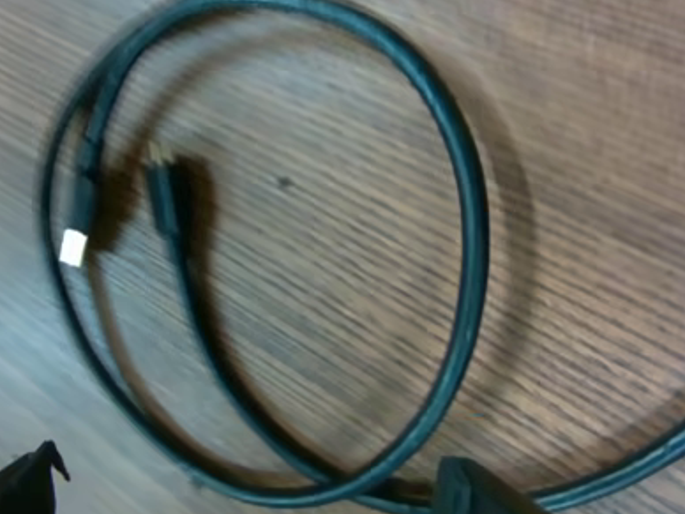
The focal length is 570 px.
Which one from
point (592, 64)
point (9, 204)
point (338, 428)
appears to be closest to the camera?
point (592, 64)

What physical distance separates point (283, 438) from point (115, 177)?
95 mm

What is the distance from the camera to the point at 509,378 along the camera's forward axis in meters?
0.143

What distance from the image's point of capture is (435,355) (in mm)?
148

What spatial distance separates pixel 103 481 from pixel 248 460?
0.205 feet

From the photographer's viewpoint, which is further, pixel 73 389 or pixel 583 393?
pixel 73 389

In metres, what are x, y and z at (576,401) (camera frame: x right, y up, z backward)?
(0.052, -0.033, -0.139)

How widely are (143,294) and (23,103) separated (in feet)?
0.259

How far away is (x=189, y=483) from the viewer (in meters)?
0.178

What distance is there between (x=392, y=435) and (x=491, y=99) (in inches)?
3.42

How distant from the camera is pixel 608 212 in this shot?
133 millimetres

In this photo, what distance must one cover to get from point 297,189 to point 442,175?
37mm

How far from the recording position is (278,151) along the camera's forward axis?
0.507 ft

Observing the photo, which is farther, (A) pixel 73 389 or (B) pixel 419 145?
(A) pixel 73 389

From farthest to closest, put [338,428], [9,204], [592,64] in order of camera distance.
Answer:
[9,204]
[338,428]
[592,64]

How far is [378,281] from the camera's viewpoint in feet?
0.493

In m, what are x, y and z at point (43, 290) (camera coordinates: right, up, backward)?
(-0.106, -0.012, -0.188)

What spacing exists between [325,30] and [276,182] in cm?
4.0

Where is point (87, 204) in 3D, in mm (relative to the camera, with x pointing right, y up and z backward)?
(-80, 17, -171)

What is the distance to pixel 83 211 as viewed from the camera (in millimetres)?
171

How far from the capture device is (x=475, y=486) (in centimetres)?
8.4

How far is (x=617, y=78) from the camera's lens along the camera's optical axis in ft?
0.424
